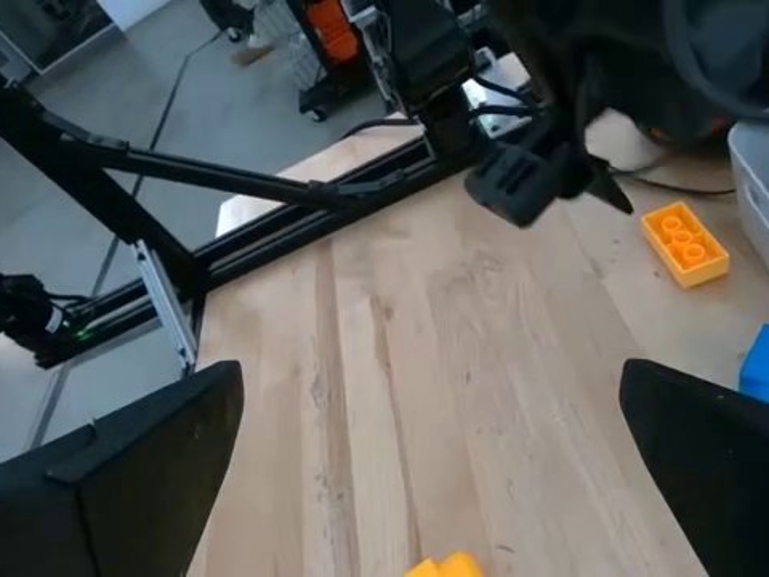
Give me the depth of the orange block near [696, 258]. Give it in millimeters. Reply in plain English. -> It's 362 mm away.
30 mm of clearance, enough for the orange block near [696, 258]? True or false? -> False
